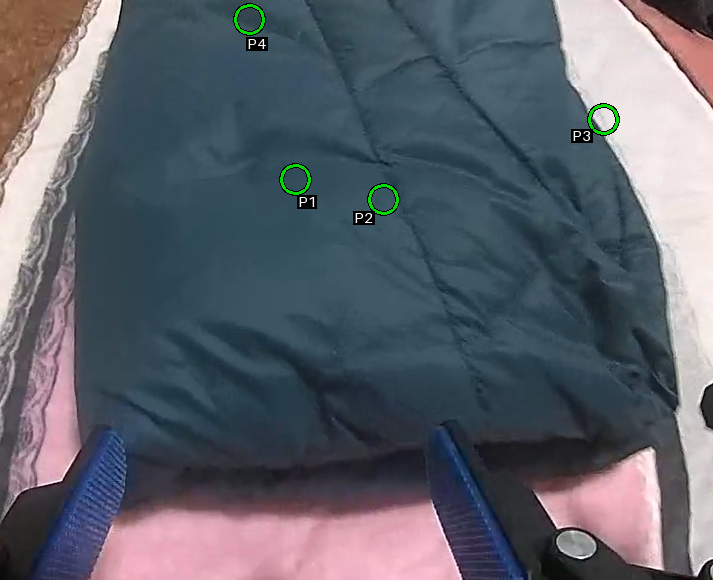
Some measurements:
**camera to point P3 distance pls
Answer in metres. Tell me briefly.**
Looks like 0.491 m.

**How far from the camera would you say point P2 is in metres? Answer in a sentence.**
Point P2 sits about 0.202 m away.

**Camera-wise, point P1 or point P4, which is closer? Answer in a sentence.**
That's point P1.

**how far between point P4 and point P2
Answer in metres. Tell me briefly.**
roughly 0.113 m

